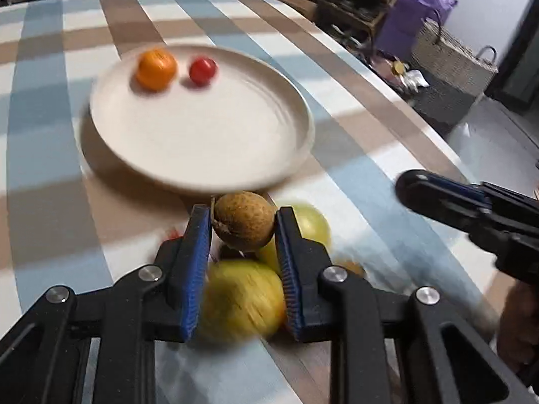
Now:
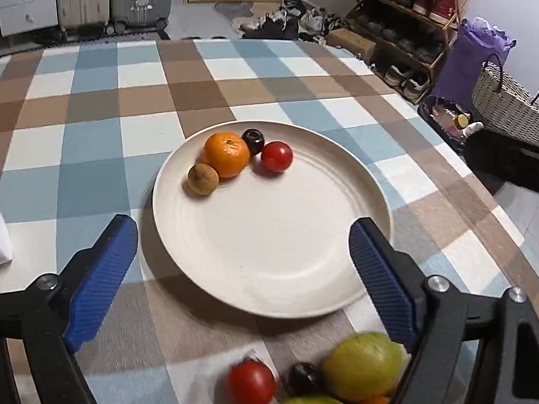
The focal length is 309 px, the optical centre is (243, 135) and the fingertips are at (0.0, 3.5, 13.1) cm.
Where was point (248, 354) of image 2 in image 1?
[174, 230]
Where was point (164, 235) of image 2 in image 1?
[104, 133]
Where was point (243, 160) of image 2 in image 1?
[172, 71]
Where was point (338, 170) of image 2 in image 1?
[263, 84]
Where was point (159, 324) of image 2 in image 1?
[96, 212]
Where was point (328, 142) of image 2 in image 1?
[253, 60]
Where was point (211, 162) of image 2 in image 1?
[143, 74]
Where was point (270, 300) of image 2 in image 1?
[198, 181]
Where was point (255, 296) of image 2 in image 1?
[184, 178]
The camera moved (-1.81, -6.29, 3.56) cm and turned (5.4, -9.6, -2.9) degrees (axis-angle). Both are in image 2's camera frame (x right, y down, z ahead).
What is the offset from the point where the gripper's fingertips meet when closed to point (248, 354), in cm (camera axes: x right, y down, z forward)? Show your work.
Match in image 1: (174, 230)
Lens distortion: too large to triangulate
Depth ≈ 17.9 cm
Right of the camera ≈ 0.4 cm
Down from the camera ≈ 15.6 cm
From the fingertips = (right, down, depth) − fingertips = (0.4, 15.6, 17.9) − (0.0, 3.5, 13.1) = (0.4, 12.1, 4.8) cm
Would closing now pinch that exact spot? no
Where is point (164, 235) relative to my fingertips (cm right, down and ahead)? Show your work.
Match in image 1: (104, 133)
Lens distortion: too large to triangulate
Depth ≈ 21.9 cm
Right of the camera ≈ -5.9 cm
Down from the camera ≈ 7.6 cm
From the fingertips = (right, down, depth) − fingertips = (-5.9, 7.6, 21.9) − (0.0, 3.5, 13.1) = (-5.9, 4.1, 8.8) cm
Would closing now pinch that exact spot? no
